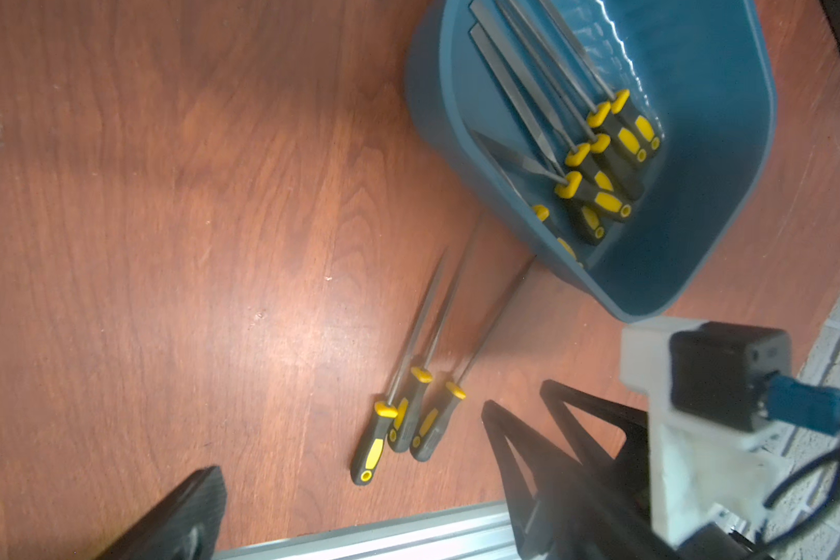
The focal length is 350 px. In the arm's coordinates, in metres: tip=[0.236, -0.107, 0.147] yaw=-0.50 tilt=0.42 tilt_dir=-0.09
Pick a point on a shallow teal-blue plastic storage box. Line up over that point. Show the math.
Shallow teal-blue plastic storage box: pixel (662, 18)
Spot straight below the gripper: (305, 296)
Offset right in the picture ≈ 0.242 m
Offset up in the picture ≈ 0.158 m
Picture right, in the arm's axes = (cos(yaw), sin(yaw)) = (cos(-0.50), sin(-0.50)) = (0.878, -0.479)
Picture up, in the arm's axes = (-sin(yaw), cos(yaw)) = (0.479, 0.878)
Move = offset right × picture right + offset up × picture up = 0.242 × (0.878, -0.479) + 0.158 × (0.479, 0.878) = (0.288, 0.023) m
Goal = tip + move = (0.236, -0.107) + (0.288, 0.023) = (0.524, -0.084) m
Length of the move = √(0.288² + 0.023²) = 0.289 m
Lined up before the move (within 0.02 m)? 0.289 ≥ 0.02, so no
